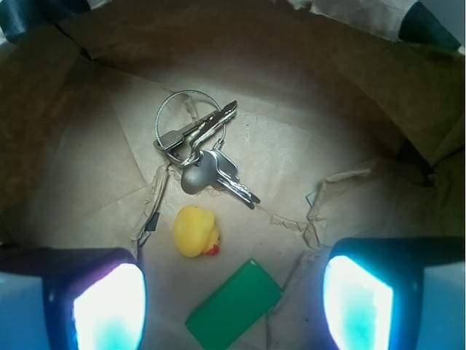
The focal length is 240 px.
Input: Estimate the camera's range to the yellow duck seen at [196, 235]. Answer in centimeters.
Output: Somewhere near 14.7 centimeters.
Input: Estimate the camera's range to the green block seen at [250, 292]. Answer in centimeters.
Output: Somewhere near 15.0 centimeters.
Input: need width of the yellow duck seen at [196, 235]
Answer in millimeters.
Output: I'd say 29 millimeters.
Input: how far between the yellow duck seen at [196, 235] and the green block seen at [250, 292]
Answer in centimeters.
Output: Looks like 5.0 centimeters.
